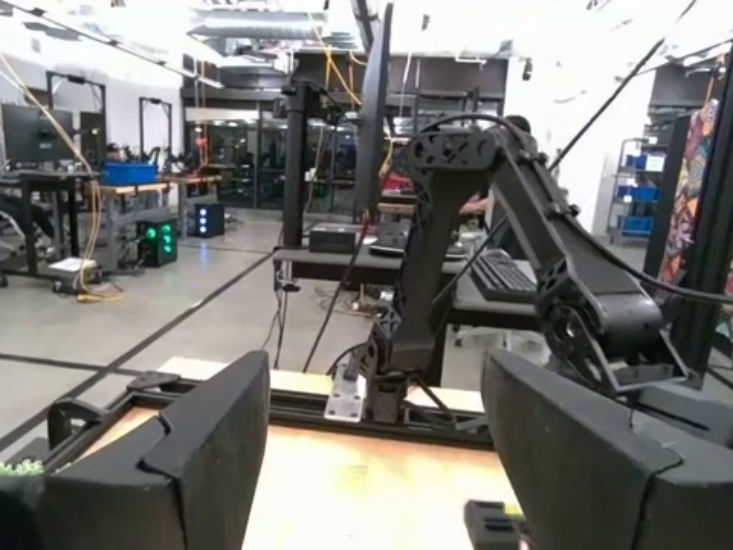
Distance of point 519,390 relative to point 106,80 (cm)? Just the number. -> 610
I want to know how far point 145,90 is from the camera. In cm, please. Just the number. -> 528
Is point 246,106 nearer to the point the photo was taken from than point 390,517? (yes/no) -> No.
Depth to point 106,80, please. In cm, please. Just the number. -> 507
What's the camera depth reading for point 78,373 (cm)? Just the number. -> 253
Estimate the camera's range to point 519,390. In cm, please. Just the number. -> 9
